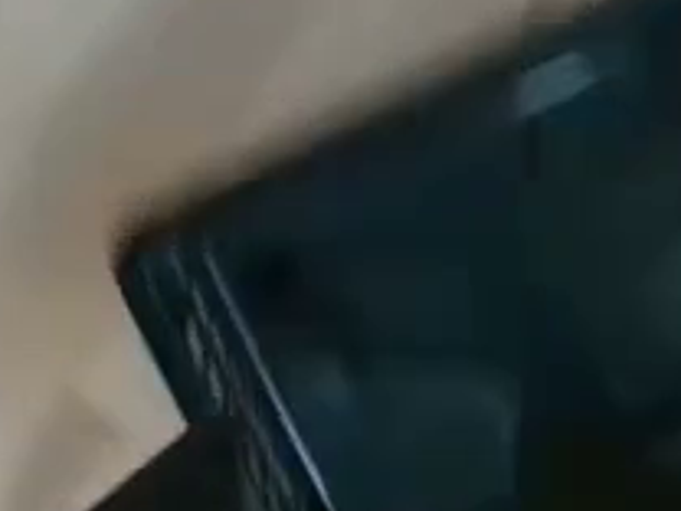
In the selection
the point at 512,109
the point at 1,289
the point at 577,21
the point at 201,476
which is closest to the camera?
the point at 201,476

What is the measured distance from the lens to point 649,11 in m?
0.163

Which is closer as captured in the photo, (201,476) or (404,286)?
(201,476)

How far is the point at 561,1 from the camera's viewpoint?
8.18 inches

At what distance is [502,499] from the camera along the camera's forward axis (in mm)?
211

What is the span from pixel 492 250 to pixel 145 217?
0.066 m

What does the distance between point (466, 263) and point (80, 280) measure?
0.237 ft

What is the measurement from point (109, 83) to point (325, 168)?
53mm

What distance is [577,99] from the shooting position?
0.209 meters

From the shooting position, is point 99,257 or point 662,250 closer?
point 99,257

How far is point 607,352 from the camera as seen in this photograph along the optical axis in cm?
21.6

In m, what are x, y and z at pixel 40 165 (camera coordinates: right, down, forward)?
(-0.052, -0.016, 0.185)

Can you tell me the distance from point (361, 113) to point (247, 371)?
0.052 metres

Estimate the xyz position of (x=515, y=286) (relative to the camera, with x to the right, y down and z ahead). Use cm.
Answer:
(3.4, 0.6, 20.9)

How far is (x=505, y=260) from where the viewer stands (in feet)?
0.684

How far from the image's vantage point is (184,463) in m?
0.093

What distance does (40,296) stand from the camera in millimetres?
187

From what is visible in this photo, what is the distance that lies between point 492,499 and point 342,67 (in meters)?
0.089

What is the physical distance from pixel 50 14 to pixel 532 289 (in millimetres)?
103

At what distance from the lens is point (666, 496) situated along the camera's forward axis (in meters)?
0.084

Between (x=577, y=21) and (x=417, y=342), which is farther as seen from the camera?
(x=417, y=342)

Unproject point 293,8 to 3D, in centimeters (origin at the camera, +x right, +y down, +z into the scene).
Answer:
(-0.9, -4.4, 19.4)

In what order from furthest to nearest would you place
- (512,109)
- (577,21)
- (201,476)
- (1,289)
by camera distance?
1. (512,109)
2. (1,289)
3. (577,21)
4. (201,476)
